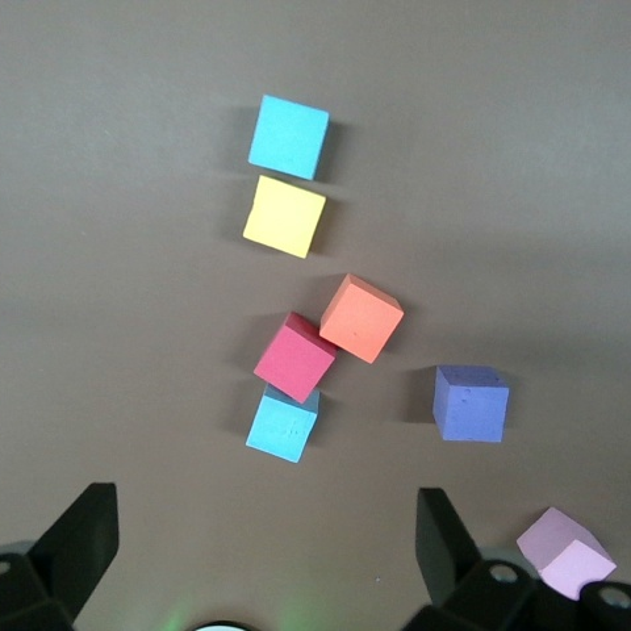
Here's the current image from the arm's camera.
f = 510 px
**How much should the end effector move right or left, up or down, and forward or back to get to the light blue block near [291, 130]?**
0.1 inches to the right, 8.1 inches up, 12.0 inches forward

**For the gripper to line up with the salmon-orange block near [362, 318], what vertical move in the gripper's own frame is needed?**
1.4 inches up

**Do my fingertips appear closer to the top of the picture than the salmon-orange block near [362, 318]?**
no

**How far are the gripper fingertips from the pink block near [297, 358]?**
approx. 13.5 inches

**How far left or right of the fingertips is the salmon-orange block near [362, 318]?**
2.7 inches to the right

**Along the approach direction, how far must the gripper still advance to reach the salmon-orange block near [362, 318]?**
approx. 13.0 inches

